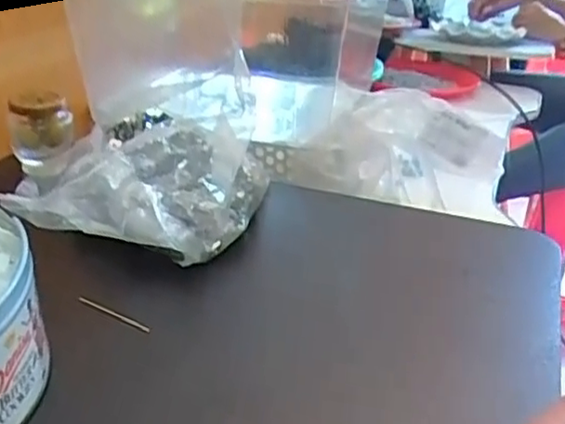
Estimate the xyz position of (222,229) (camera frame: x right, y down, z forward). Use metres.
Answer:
(-0.044, 0.013, 0.485)

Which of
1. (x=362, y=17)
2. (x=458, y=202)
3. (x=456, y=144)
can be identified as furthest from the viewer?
(x=362, y=17)

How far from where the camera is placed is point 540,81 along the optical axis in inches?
62.13

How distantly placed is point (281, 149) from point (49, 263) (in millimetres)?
319

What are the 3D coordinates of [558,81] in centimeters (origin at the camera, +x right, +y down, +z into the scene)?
(66.4, -31.4, 162.3)

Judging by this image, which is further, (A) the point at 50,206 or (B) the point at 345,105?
(B) the point at 345,105

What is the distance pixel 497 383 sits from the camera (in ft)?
1.60

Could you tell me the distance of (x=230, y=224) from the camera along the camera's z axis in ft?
1.62

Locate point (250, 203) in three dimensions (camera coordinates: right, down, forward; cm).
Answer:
(-2.5, -0.7, 51.9)

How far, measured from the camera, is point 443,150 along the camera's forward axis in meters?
0.71

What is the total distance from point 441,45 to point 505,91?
16.8 centimetres

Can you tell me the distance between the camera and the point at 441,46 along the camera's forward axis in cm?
139.3

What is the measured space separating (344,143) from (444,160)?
0.455 feet

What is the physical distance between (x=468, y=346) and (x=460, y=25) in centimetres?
93.3

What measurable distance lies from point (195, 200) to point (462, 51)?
103.8 cm

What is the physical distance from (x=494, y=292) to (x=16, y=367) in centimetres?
32.5

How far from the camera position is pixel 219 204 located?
1.576ft

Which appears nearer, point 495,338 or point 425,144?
point 495,338

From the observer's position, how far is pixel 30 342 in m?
0.33

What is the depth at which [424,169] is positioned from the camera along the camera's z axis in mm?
738

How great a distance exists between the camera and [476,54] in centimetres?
133.8

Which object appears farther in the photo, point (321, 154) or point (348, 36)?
point (348, 36)

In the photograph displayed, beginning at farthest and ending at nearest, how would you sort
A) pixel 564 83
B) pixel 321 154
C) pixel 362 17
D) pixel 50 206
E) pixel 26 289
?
pixel 564 83 → pixel 362 17 → pixel 321 154 → pixel 50 206 → pixel 26 289
